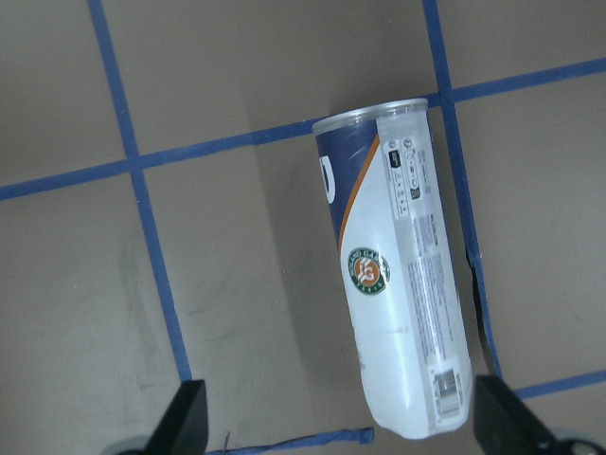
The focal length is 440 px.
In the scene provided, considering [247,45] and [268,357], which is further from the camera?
[268,357]

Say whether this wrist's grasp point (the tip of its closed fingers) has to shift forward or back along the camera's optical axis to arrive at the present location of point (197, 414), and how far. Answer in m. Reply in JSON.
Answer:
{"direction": "back", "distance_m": 0.026}

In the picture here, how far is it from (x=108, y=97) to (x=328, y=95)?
6.41 inches

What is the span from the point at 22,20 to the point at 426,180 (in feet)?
1.020

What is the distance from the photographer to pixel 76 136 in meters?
0.328

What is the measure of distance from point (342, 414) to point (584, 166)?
269mm

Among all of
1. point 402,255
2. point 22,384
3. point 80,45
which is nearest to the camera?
point 402,255

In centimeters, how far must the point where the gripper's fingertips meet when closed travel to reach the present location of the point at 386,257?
12.2

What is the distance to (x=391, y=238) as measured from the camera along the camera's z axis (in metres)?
0.267

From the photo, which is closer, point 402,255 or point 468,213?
point 402,255

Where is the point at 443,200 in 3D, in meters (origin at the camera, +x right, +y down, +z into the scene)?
(0.107, -0.022, 0.336)

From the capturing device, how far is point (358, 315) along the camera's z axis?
28.7 centimetres

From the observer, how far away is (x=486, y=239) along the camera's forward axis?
1.113 ft

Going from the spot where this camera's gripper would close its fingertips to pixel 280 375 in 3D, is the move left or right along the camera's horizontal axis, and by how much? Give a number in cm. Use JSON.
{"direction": "left", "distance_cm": 3.1}

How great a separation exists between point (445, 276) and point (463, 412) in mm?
89

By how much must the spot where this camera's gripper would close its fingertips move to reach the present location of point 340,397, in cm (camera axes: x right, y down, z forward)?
(1.7, 7.7, 19.0)

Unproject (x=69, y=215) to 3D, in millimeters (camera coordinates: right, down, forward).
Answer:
(-178, -10, 334)

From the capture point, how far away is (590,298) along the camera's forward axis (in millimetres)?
344

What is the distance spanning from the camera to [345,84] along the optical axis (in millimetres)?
327

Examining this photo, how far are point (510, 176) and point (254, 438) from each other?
0.943 ft

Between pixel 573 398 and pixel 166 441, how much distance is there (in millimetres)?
358

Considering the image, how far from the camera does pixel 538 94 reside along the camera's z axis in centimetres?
32.8

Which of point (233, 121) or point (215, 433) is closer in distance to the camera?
point (233, 121)

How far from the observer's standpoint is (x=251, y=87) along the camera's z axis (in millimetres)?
326

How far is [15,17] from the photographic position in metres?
0.319

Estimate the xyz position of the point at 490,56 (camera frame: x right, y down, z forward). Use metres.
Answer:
(0.138, -0.128, 0.326)

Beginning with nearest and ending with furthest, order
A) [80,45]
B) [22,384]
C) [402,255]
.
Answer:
[402,255] → [80,45] → [22,384]
